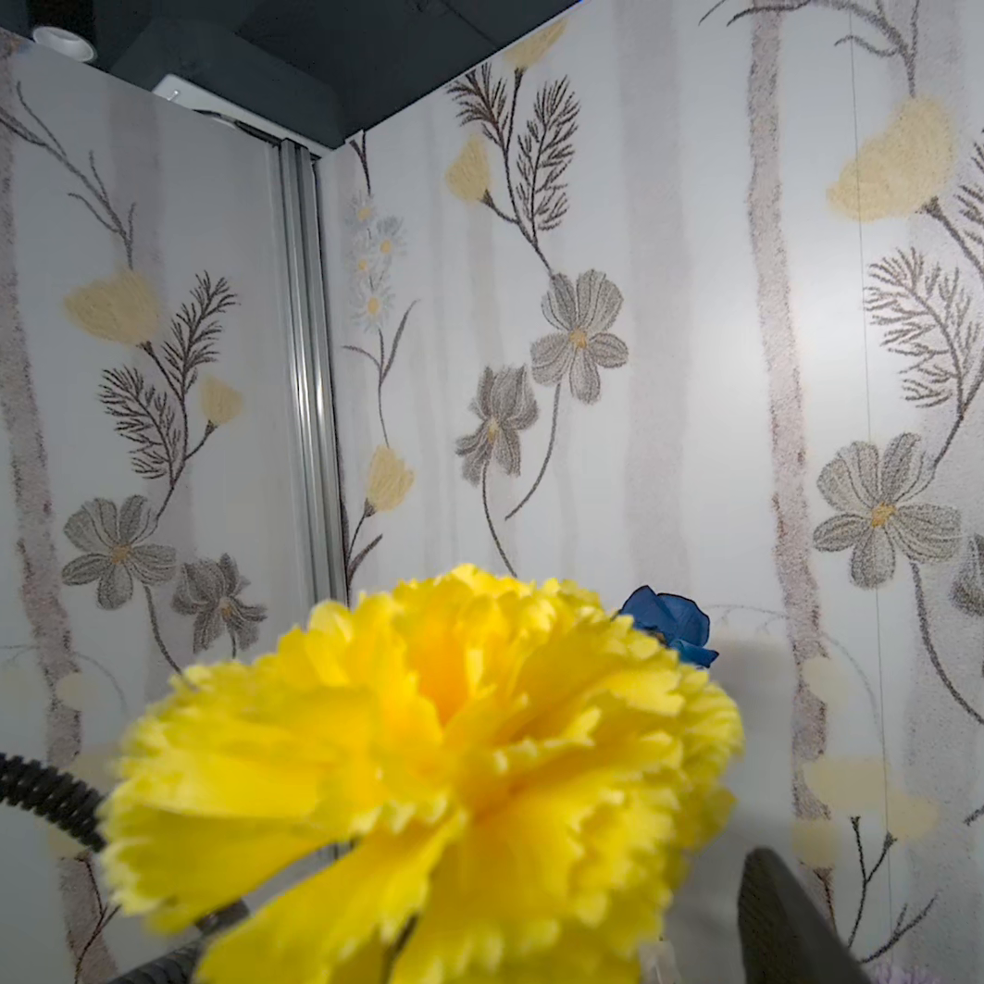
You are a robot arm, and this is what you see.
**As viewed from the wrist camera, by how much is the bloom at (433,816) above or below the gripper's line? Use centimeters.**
2.9cm up.

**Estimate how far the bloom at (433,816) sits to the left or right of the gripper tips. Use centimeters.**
1.6cm left.

